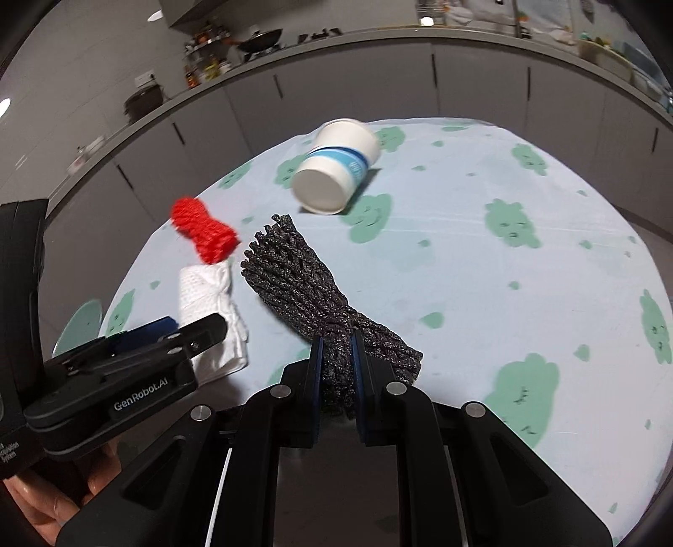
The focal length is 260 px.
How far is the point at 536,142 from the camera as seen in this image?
0.81 meters

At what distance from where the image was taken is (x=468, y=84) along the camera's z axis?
30.48 inches

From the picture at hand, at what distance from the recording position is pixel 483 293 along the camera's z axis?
148mm

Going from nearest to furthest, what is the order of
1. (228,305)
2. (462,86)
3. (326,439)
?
(326,439)
(228,305)
(462,86)

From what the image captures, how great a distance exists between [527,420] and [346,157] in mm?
229

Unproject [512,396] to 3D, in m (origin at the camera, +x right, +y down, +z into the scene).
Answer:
(0.095, 0.064, 0.104)

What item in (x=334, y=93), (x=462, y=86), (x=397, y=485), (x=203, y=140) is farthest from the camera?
(x=203, y=140)

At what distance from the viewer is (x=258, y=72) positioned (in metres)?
1.08

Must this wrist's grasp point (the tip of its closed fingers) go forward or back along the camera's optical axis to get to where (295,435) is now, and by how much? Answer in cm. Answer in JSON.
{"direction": "back", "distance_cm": 6.7}

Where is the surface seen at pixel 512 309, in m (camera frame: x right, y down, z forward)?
(0.113, 0.021, 0.135)

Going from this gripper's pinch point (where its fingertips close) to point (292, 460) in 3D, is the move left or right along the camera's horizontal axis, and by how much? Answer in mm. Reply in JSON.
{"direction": "left", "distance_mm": 23}

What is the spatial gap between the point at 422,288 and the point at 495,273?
55 mm

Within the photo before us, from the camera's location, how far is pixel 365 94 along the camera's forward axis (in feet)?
3.36

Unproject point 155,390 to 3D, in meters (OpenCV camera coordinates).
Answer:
(-0.069, 0.044, 0.076)

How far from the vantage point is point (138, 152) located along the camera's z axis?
2.952 feet

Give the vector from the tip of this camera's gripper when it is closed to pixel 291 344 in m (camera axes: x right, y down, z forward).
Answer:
(-0.028, 0.006, 0.029)

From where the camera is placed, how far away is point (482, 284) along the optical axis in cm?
15.2

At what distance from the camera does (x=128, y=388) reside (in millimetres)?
66

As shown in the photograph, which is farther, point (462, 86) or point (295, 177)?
point (462, 86)

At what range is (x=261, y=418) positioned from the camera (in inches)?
2.46

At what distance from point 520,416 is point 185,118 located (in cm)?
164.9

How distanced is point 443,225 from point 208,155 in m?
1.55

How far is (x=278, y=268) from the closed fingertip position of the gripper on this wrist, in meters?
0.06

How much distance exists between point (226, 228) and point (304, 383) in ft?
0.59

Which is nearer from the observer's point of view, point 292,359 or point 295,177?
point 292,359

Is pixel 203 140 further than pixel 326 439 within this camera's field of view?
Yes

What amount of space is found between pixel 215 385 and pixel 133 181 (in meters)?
1.31
